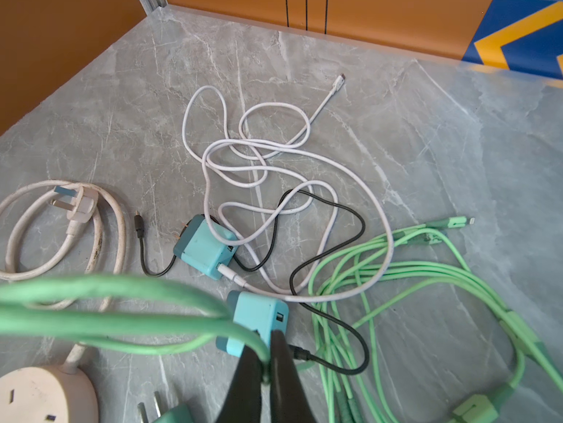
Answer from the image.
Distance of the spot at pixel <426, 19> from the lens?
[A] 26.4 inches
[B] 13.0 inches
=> B
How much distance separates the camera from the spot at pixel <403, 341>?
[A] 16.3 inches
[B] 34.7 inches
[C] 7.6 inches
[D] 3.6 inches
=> C
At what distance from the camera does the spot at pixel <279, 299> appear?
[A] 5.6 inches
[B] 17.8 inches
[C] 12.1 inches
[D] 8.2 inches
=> D
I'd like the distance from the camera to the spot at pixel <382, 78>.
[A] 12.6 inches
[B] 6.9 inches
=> A
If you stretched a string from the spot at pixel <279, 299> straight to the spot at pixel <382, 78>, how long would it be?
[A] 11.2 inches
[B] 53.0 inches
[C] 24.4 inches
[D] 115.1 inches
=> A
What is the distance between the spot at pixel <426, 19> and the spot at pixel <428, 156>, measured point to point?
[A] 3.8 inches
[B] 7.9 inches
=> B
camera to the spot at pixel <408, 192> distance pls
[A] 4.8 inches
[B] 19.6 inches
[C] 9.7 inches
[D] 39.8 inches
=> C
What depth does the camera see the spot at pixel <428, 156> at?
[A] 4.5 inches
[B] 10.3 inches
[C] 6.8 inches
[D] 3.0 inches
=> B
